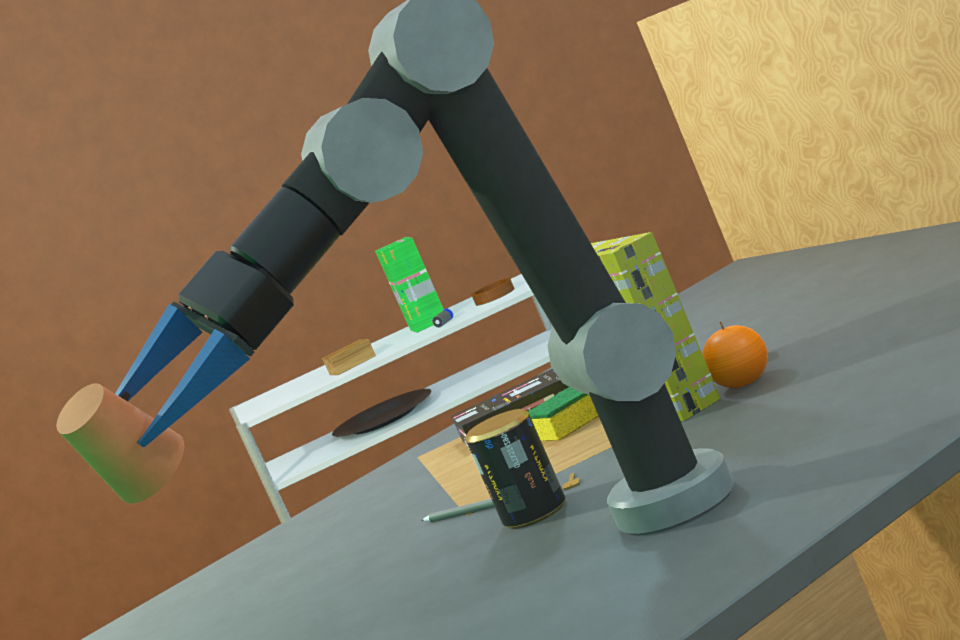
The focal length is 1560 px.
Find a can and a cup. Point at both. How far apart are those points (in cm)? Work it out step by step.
Can: pixel (515, 469), depth ≈ 163.6 cm
Cup: pixel (116, 443), depth ≈ 132.3 cm
Difference in the image plane ≈ 35.0 cm
Depth difference = 163.6 − 132.3 = 31.3 cm
Total distance = √(difference in the image plane² + depth difference²) = √(35.0² + 31.3²) = 47.0 cm
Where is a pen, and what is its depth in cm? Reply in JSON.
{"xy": [459, 511], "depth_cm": 179.3}
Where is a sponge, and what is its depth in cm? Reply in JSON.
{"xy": [562, 414], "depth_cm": 194.0}
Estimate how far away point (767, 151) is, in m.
2.42
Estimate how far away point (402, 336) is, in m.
3.36
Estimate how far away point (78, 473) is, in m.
4.75
